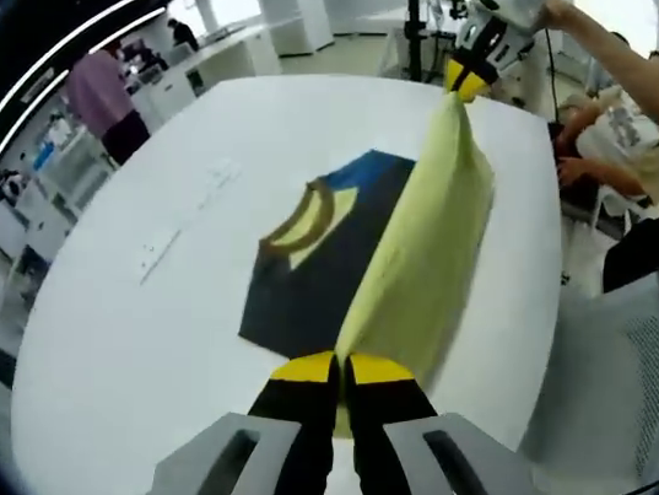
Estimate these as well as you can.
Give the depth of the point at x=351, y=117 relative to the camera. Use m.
0.500 meters.
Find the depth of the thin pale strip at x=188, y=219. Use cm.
42.3 centimeters.
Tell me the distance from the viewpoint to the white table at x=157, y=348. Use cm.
29.5 centimeters.
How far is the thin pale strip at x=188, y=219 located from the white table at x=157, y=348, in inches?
9.2 inches.
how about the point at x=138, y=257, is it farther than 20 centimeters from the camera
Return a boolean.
True
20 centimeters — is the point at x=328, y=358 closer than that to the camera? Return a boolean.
True
